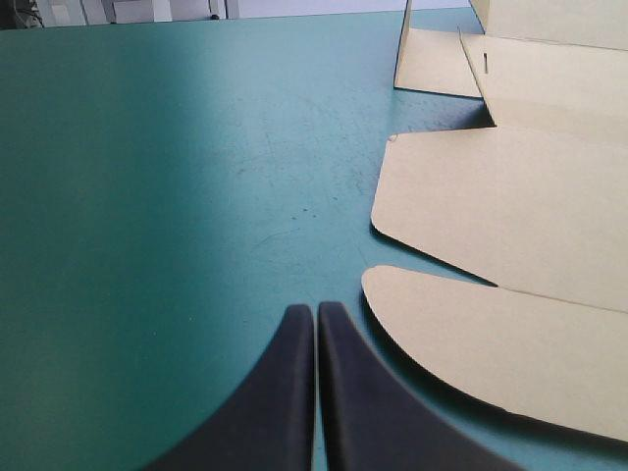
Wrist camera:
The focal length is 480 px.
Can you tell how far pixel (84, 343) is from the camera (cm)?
About 30.6 centimetres from the camera.
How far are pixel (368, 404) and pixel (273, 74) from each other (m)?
0.566 metres or so.
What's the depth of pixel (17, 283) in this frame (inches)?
It's 13.5 inches away.
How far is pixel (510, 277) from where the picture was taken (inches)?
I'd estimate 14.0 inches.
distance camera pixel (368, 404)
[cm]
I'd estimate 7.4 centimetres.
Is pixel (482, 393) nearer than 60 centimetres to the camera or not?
Yes.
